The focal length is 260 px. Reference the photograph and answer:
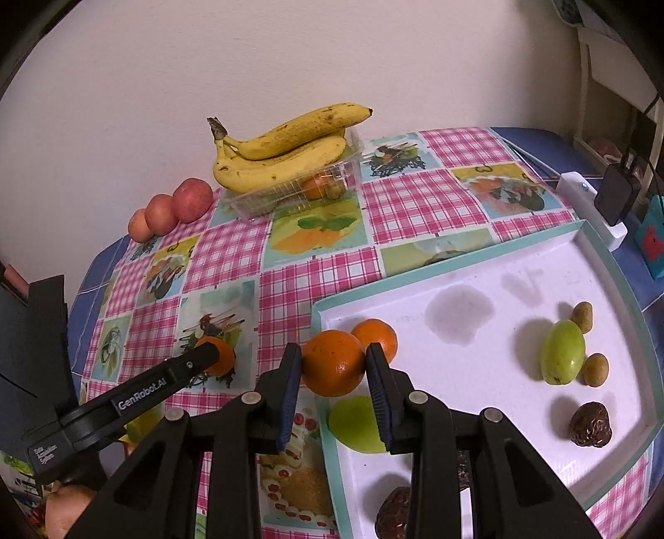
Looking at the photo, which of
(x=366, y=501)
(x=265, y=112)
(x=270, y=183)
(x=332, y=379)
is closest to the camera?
(x=332, y=379)

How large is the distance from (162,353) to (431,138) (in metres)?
0.50

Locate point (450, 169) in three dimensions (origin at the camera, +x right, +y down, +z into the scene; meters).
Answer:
(0.163, -0.156, 0.295)

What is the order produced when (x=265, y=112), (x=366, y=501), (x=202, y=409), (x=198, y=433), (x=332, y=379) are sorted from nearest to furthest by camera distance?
(x=198, y=433) < (x=332, y=379) < (x=366, y=501) < (x=202, y=409) < (x=265, y=112)

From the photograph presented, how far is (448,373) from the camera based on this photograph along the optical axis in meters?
0.17

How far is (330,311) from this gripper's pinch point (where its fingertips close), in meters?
0.08

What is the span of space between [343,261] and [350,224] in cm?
5.2

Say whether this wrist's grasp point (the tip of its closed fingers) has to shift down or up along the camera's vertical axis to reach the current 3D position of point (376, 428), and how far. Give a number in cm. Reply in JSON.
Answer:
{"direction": "down", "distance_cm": 4.8}

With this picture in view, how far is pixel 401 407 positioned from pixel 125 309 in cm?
45.2

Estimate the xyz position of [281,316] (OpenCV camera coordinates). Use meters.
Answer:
(-0.046, 0.031, 0.239)

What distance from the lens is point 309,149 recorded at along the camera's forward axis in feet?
0.90

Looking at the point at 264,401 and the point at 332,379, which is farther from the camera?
the point at 332,379

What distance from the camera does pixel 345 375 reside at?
0.11 metres

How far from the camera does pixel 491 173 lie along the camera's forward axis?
0.887ft

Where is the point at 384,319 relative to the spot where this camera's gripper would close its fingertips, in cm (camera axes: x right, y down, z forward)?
(4.3, -0.7, 7.5)

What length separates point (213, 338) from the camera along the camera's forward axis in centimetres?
21.0

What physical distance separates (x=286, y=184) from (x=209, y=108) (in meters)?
0.25

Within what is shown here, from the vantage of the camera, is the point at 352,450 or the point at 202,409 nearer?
the point at 352,450

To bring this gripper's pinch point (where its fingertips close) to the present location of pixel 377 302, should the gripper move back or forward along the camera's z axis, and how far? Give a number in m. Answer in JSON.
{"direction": "forward", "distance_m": 0.079}

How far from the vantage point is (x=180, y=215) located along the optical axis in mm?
377

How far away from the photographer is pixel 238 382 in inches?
8.40

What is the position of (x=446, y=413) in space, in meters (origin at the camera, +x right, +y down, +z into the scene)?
(0.036, 0.040, 0.065)

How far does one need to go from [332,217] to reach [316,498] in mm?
281

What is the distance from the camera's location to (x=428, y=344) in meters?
0.18

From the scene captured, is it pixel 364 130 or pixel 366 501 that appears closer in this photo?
pixel 366 501

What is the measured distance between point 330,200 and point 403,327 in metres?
0.19

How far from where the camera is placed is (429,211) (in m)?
0.25
